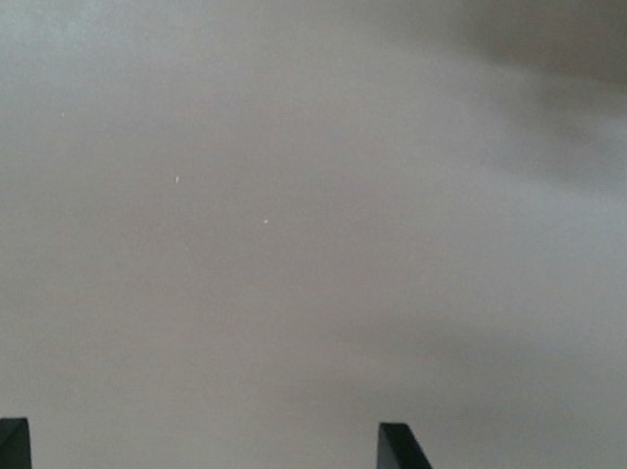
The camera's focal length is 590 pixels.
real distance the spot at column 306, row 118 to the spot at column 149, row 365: 30.5 centimetres
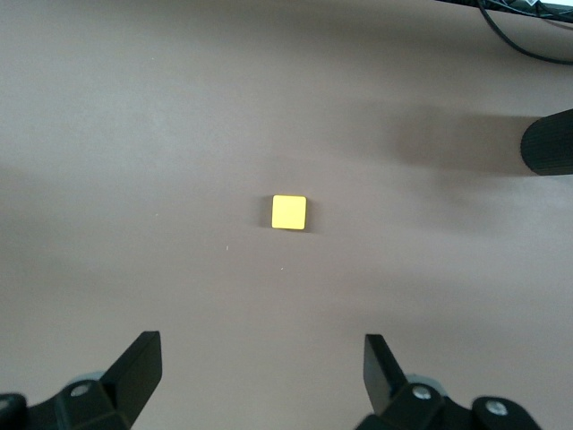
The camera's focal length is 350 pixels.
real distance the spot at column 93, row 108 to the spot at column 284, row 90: 31.6 centimetres
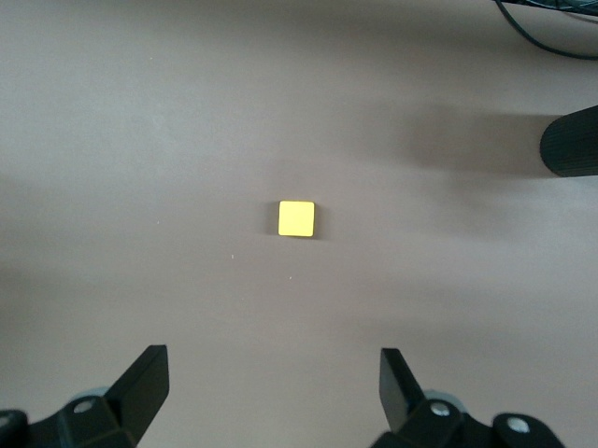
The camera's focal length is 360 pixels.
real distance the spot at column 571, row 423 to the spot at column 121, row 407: 75.4 centimetres
